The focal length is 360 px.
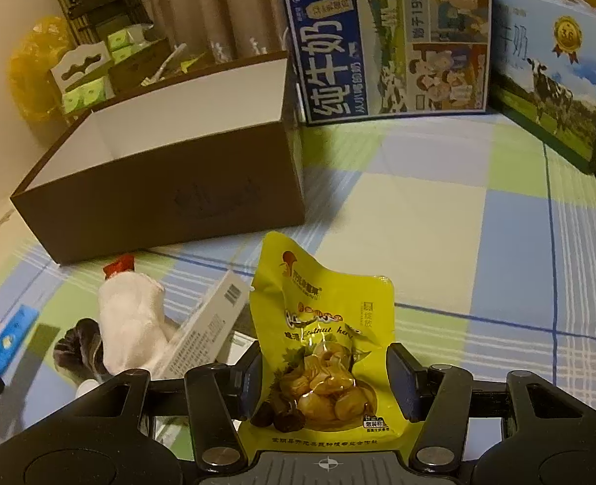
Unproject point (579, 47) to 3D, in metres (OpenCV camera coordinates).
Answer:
(0.317, -0.235, 0.282)

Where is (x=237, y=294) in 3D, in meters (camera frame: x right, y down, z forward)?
(-0.047, 0.040, 0.282)

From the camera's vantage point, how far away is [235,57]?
1727mm

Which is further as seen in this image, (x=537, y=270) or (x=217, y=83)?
(x=217, y=83)

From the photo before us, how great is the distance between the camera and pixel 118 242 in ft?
1.28

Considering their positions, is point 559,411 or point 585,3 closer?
point 559,411

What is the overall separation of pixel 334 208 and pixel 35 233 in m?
0.37

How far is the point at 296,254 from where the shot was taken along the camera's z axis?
0.512 ft

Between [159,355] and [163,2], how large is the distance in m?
2.07

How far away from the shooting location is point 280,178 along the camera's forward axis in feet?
1.10

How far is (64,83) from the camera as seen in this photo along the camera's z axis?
4.085ft

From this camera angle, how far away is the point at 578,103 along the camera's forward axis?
322 millimetres

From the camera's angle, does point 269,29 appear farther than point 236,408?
Yes

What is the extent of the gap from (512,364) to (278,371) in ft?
0.64

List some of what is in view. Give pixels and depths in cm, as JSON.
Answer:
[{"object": "white cloth", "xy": [133, 321], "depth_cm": 25.2}, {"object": "yellow pouch", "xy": [321, 345], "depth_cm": 13.5}]

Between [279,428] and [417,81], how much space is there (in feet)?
1.61

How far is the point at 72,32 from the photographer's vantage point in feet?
4.39

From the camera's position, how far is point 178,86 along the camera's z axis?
0.50 meters
